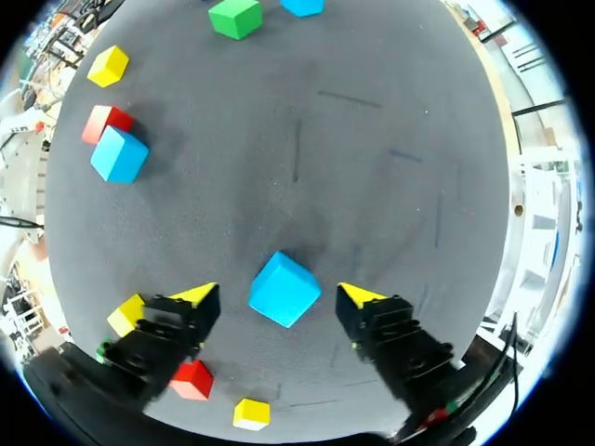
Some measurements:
**Give me the depth of the point at [397, 70].**
11.7 centimeters

**distance camera the blue cube at [284, 289]**
9.5 centimeters

**distance camera the point at [162, 95]**
11.1 centimeters

**What's the z-distance of the point at [356, 78] from the camera?**
11.8 centimeters

